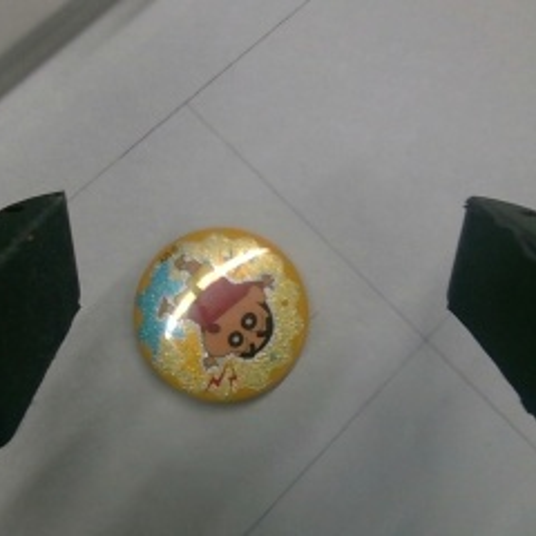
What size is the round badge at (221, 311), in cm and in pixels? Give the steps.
Real size ~ 4.3 cm
Edges: (221, 228), (221, 400)
Size in pixels = 400 - 228 = 172 px
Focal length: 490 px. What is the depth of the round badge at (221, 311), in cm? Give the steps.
Depth = focal length * real size / size in pixels = 490 * 4.3 / 172 = 12.2 cm
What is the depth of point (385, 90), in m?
0.141
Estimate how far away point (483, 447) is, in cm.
12.2
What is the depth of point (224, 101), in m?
0.139
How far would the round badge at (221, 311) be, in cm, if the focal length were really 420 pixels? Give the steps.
Depth = focal length * real size / size in pixels = 420 * 4.3 / 172 = 10.5 cm
